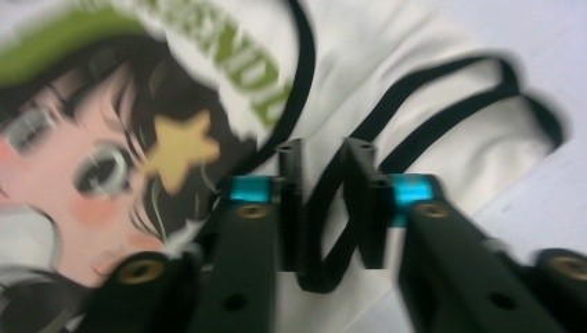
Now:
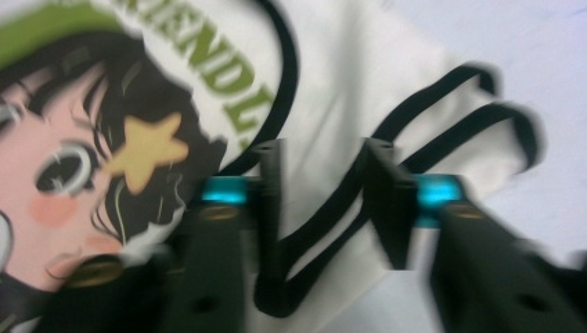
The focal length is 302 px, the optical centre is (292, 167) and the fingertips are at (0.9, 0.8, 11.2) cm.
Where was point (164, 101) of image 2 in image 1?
[192, 101]
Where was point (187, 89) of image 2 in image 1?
[214, 88]
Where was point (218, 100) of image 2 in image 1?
[245, 97]
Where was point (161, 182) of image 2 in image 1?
[195, 180]
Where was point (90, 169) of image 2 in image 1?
[126, 170]
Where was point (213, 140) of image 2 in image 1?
[244, 138]
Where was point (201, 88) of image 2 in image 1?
[227, 85]
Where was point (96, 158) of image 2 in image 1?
[130, 159]
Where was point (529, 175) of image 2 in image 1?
[558, 162]
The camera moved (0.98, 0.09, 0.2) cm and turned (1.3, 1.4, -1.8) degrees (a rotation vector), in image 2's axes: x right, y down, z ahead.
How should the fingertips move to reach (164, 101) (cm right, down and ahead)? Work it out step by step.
Match in image 1: (192, 101)
Lens distortion: small
Without the rotation = (192, 101) rotated by (-1.3, -1.4, 1.8) degrees = (186, 104)
Parallax in x = 186 − 164 = 22 px
Pixels from centre = 186 − 292 = -106 px
Depth = (focal length × move right − pixels from centre × move ahead) / parallax = (302 × 0.98 − (-106) × 0.2) / 22 = (295.96 − (-21.2)) / 22 = 317.16 / 22 = 14.4 cm
Right of the camera = (x − centre x) × depth / focal length = (164 − 292) × 14.4 / 302 = -6.1 cm
Down from the camera = (y − centre y) × depth / focal length = (101 − 167) × 14.4 / 302 = -3.1 cm
From the fingertips = (right, down, depth) − fingertips = (-6.1, -3.1, 14.4) − (0.9, 0.8, 11.2) = (-7.0, -3.9, 3.2) cm
Between the fingers? no
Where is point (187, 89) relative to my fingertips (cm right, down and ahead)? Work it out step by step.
Match in image 1: (214, 88)
Lens distortion: small
Without the rotation = (214, 88) rotated by (-1.3, -1.4, 1.8) degrees = (209, 92)
Parallax in x = 209 − 187 = 22 px
Pixels from centre = 209 − 292 = -83 px
Depth = (focal length × move right − pixels from centre × move ahead) / parallax = (302 × 0.98 − (-83) × 0.2) / 22 = (295.96 − (-16.6)) / 22 = 312.56 / 22 = 14.2 cm
Right of the camera = (x − centre x) × depth / focal length = (187 − 292) × 14.2 / 302 = -4.9 cm
Down from the camera = (y − centre y) × depth / focal length = (89 − 167) × 14.2 / 302 = -3.7 cm
From the fingertips = (right, down, depth) − fingertips = (-4.9, -3.7, 14.2) − (0.9, 0.8, 11.2) = (-5.8, -4.5, 3.0) cm
Between the fingers? no
